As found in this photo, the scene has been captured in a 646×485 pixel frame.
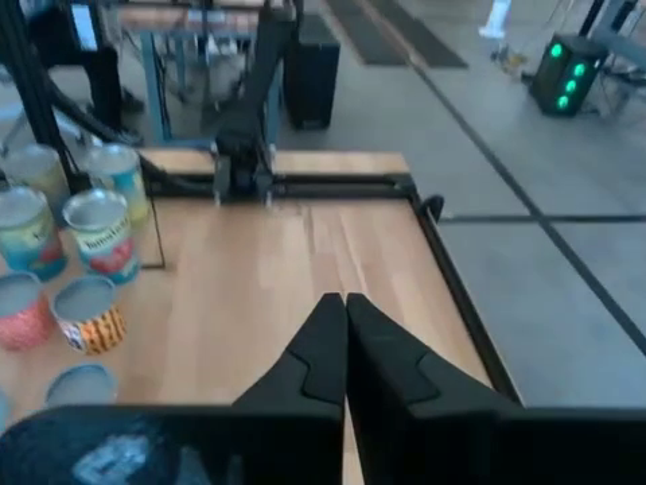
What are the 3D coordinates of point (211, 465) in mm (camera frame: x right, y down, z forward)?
(-9, 18, 34)

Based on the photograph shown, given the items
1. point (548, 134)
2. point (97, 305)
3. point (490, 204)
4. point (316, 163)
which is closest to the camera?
point (97, 305)

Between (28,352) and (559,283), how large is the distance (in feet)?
7.12

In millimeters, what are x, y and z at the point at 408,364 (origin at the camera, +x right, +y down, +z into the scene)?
(13, 19, 67)

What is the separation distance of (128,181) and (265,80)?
0.41m

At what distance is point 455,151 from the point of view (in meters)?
2.92

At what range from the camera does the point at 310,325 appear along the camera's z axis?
0.08 metres

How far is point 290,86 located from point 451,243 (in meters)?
1.43

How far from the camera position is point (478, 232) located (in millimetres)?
2298

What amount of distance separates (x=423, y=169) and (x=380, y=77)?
1.44 m

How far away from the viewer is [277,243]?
0.83 meters

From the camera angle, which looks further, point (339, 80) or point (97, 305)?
point (339, 80)

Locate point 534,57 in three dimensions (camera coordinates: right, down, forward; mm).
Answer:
(2126, -1865, 4463)

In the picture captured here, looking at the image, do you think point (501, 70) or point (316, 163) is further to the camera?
point (501, 70)

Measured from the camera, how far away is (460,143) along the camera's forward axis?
9.889 feet

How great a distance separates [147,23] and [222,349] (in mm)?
1706

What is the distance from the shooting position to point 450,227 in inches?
90.89

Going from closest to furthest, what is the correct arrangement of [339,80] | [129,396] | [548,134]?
[129,396] → [548,134] → [339,80]

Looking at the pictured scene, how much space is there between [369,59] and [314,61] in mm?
1639

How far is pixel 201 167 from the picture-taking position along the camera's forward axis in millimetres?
989

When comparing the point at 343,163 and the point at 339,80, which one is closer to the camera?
the point at 343,163

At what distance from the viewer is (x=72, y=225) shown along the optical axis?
45.7 cm

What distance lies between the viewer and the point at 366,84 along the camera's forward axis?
360.8cm
